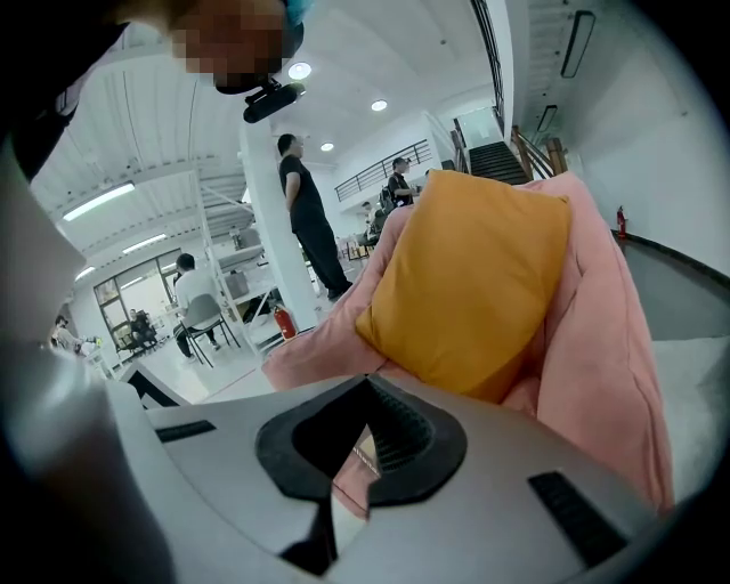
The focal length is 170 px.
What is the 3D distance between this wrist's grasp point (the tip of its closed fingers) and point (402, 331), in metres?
0.249

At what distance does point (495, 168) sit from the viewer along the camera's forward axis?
290.7cm

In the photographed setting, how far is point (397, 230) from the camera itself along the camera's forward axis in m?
0.569

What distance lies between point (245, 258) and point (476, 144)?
7256 millimetres

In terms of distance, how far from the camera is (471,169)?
3.381m

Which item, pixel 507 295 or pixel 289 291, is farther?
pixel 289 291

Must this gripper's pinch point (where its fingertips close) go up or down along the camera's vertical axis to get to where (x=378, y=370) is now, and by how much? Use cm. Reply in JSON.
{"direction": "down", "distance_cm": 15.3}

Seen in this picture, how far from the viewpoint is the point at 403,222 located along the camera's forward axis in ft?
1.915

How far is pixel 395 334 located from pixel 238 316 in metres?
1.555

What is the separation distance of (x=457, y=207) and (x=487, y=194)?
7.5 centimetres

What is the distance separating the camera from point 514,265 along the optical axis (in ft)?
0.831

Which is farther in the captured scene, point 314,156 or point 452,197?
point 314,156

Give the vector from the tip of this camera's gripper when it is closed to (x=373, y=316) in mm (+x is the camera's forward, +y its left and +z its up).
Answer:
(277, -22, -6)

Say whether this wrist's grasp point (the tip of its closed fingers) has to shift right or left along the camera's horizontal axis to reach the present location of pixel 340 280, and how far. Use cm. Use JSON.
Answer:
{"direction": "left", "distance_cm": 22.5}

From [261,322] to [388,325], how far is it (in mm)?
2130

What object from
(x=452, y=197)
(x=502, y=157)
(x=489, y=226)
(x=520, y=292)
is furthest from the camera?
(x=502, y=157)

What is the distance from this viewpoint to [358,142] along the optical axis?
6.110 m

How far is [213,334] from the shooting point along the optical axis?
6.231 ft

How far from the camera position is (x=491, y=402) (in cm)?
25.6

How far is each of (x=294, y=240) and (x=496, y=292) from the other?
59.69 inches

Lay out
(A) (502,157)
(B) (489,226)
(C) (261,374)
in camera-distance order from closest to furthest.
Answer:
(B) (489,226) → (C) (261,374) → (A) (502,157)

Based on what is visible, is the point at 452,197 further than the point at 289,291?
No

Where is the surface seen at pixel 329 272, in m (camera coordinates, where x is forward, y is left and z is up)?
(1.455, 0.325, 0.156)

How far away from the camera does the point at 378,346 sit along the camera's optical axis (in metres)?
0.384

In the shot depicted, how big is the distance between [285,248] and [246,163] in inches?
33.60

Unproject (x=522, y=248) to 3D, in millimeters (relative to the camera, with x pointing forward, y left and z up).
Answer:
(247, -285, 77)

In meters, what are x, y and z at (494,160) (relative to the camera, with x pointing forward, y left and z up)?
(3.106, -3.193, 3.258)
